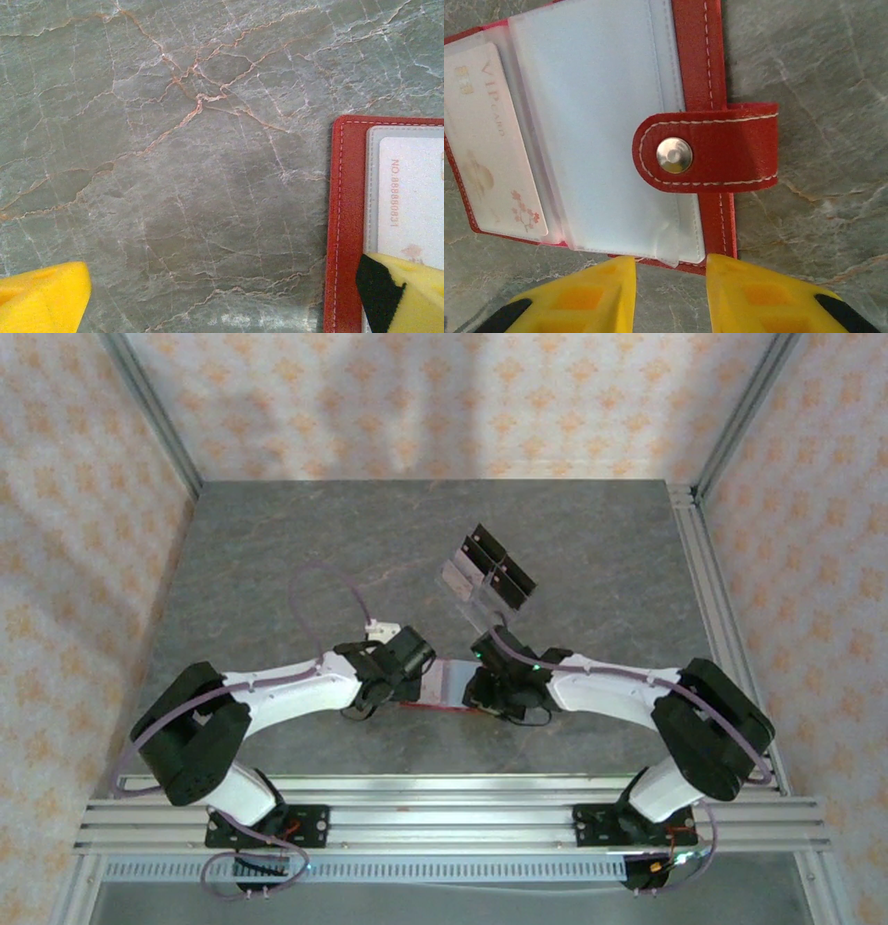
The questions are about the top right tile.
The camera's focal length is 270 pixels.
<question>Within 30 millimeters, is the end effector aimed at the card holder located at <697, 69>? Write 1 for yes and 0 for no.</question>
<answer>0</answer>
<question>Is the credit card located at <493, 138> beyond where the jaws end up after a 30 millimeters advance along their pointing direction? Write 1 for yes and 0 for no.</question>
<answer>1</answer>
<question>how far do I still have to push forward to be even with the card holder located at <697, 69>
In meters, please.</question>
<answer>0.015 meters</answer>
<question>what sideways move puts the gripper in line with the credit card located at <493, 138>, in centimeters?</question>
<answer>8.2 centimeters to the left</answer>
